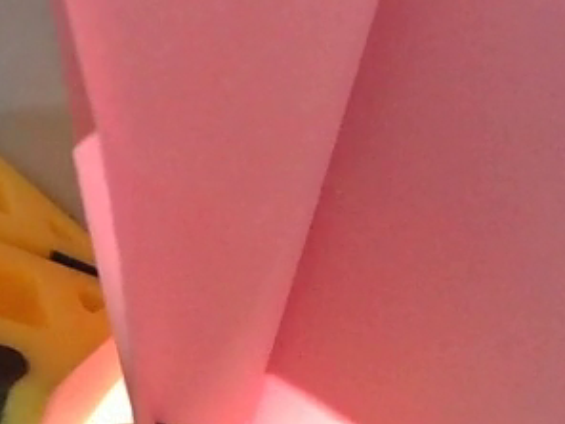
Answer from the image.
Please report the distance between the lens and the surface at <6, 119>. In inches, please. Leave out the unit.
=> 4.6
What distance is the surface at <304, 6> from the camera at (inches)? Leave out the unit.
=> 3.2
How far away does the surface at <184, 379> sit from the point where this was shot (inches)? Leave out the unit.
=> 3.8
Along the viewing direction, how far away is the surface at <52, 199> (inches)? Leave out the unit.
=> 4.6
